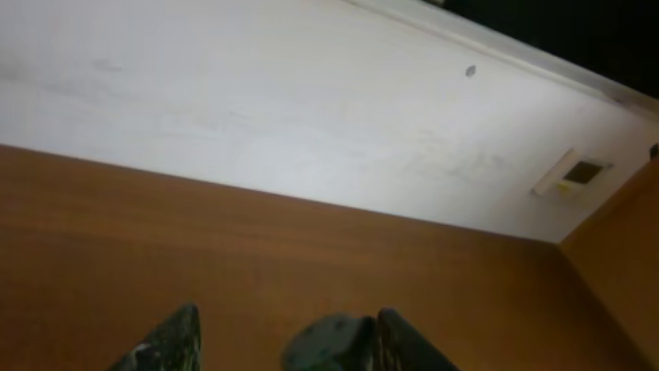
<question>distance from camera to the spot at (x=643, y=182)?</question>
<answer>102.7cm.</answer>
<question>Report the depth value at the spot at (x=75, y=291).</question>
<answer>50.5cm.</answer>
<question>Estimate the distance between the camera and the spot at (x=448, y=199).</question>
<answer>94.2cm.</answer>
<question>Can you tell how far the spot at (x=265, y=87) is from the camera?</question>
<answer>65.2cm.</answer>
